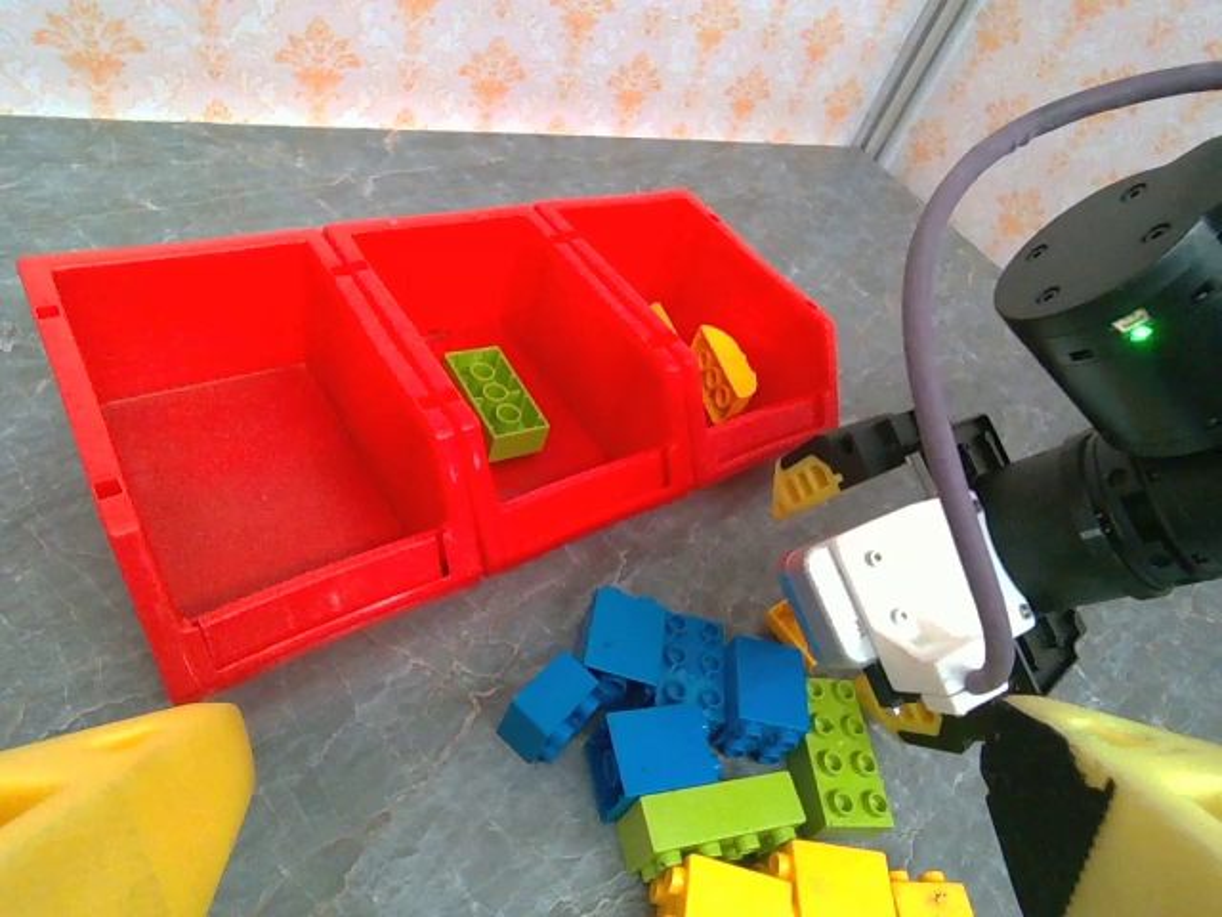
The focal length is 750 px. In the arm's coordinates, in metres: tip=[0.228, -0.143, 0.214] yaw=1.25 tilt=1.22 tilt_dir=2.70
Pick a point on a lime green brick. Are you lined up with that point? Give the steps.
Lime green brick: pixel (833, 765)
Spot straight below the gripper: below the picture
Gap right in the picture ~ 0.157 m
Gap up in the picture ~ 0.084 m
Picture right, in the arm's axes = (cos(yaw), sin(yaw)) = (cos(1.25), sin(1.25)) = (0.315, 0.949)
Picture up, in the arm's axes = (-sin(yaw), cos(yaw)) = (-0.949, 0.315)
Move = gap right * picture right + gap up * picture up = 0.157 * (0.315, 0.949) + 0.084 * (-0.949, 0.315) = (-0.030, 0.175) m
New position = tip + move = (0.228, -0.143) + (-0.030, 0.175) = (0.198, 0.032) m
Length of the move = sqrt((-0.030)**2 + 0.175**2) = 0.178 m
Lined up (within 0.02 m)? 0.178 >= 0.02, so no
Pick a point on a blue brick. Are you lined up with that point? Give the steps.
Blue brick: pixel (652, 749)
Spot straight below the gripper: below the picture
Gap right in the picture ~ 0.071 m
Gap up in the picture ~ 0.075 m
Picture right, in the arm's axes = (cos(yaw), sin(yaw)) = (cos(1.25), sin(1.25)) = (0.315, 0.949)
Picture up, in the arm's axes = (-sin(yaw), cos(yaw)) = (-0.949, 0.315)
Move = gap right * picture right + gap up * picture up = 0.071 * (0.315, 0.949) + 0.075 * (-0.949, 0.315) = (-0.049, 0.091) m
New position = tip + move = (0.228, -0.143) + (-0.049, 0.091) = (0.179, -0.052) m
Length of the move = sqrt((-0.049)**2 + 0.091**2) = 0.103 m
Lined up (within 0.02 m)? 0.103 >= 0.02, so no
